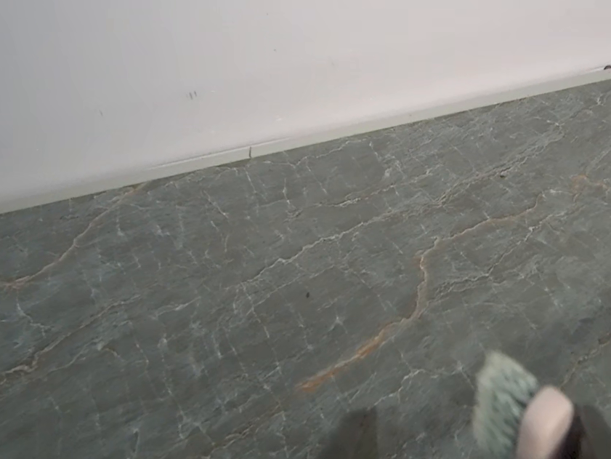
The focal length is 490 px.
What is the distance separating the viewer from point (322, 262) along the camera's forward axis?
0.344m

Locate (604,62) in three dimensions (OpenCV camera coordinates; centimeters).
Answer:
(30.2, -15.9, 42.9)

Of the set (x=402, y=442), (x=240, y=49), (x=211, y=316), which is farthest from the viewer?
(x=240, y=49)

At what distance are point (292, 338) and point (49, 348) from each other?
139mm

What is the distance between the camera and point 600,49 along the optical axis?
0.419m

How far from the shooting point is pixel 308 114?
0.444 meters

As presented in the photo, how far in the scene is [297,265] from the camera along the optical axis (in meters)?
0.348

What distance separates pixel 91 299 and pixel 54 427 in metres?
0.074

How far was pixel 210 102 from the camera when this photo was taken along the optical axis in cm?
43.0

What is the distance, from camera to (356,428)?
0.308 ft

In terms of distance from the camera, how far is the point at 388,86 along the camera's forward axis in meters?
0.431

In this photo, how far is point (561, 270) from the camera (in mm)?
295

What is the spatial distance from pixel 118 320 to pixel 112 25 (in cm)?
18.7

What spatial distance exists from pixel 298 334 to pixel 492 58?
0.938 ft

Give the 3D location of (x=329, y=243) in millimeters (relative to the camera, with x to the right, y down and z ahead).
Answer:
(20, 8, 353)

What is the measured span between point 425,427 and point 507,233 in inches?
5.20

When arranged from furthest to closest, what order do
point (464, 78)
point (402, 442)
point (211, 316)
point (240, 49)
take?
1. point (464, 78)
2. point (240, 49)
3. point (211, 316)
4. point (402, 442)

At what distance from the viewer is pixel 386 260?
0.334 metres

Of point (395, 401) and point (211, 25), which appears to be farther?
point (211, 25)

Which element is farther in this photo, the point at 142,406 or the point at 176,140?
the point at 176,140

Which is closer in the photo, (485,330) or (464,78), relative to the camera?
(485,330)

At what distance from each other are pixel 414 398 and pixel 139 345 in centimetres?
16.4

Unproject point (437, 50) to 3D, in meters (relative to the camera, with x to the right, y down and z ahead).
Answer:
(0.115, -0.148, 0.410)
